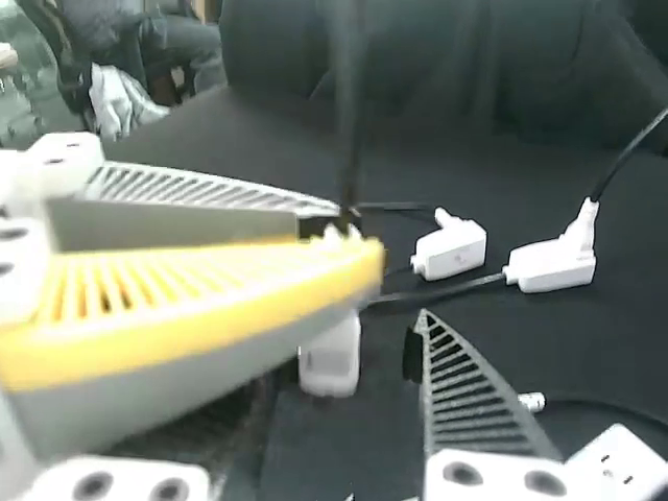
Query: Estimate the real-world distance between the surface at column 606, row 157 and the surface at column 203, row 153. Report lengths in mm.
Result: around 437 millimetres
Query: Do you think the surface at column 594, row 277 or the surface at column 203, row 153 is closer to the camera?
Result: the surface at column 594, row 277
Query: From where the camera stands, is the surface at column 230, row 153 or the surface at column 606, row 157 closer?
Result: the surface at column 606, row 157
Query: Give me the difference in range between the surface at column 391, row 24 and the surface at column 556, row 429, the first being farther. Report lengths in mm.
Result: around 289 millimetres
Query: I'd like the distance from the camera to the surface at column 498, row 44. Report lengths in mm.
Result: around 483 millimetres
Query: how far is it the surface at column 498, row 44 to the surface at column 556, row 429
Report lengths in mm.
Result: around 383 millimetres
